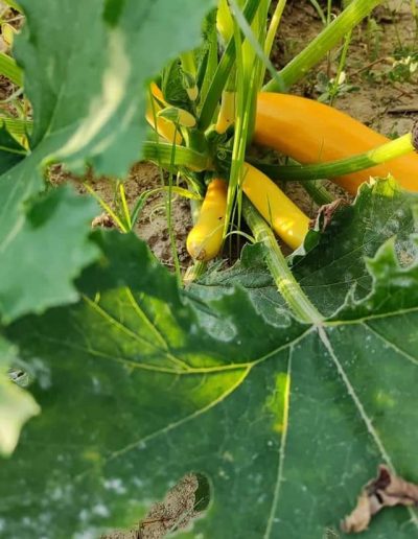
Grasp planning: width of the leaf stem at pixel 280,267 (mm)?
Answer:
19
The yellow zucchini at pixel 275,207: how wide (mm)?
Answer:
36
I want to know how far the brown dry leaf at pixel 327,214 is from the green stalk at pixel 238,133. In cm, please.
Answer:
13.8
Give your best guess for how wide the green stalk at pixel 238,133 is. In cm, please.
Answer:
0.9
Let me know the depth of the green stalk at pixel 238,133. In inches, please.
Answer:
54.9
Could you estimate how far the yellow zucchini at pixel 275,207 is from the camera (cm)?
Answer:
148.9
